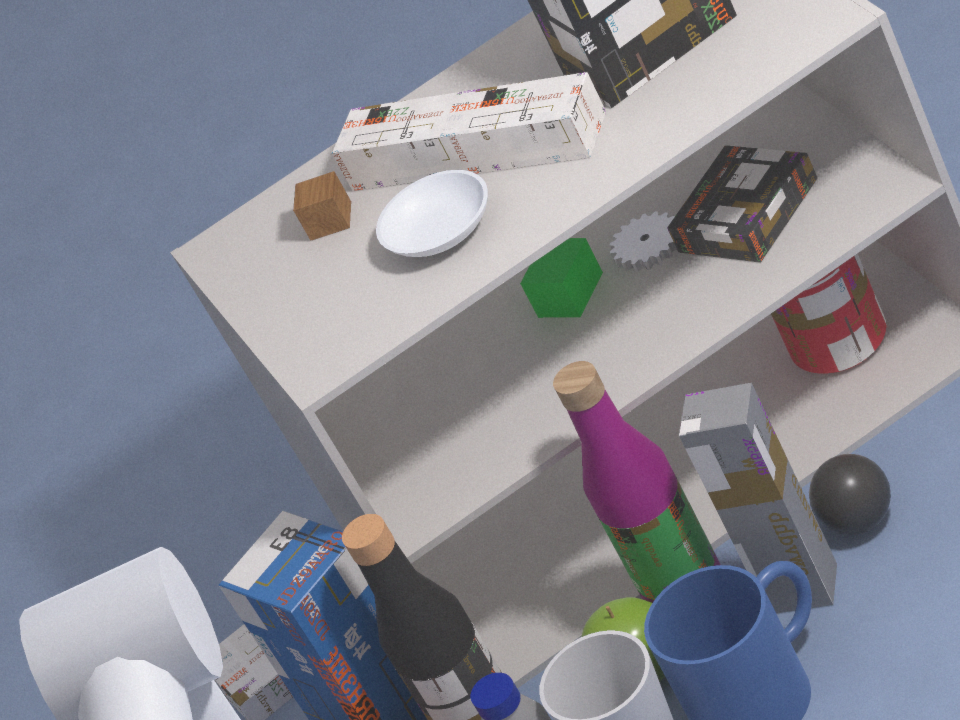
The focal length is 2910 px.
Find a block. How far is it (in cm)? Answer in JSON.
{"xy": [562, 280], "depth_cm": 205.7}
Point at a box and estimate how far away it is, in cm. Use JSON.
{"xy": [317, 623], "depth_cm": 193.0}
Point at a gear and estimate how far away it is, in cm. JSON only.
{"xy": [643, 242], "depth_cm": 209.6}
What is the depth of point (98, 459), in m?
2.454
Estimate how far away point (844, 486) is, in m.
2.002
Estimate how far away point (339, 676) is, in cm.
195.5
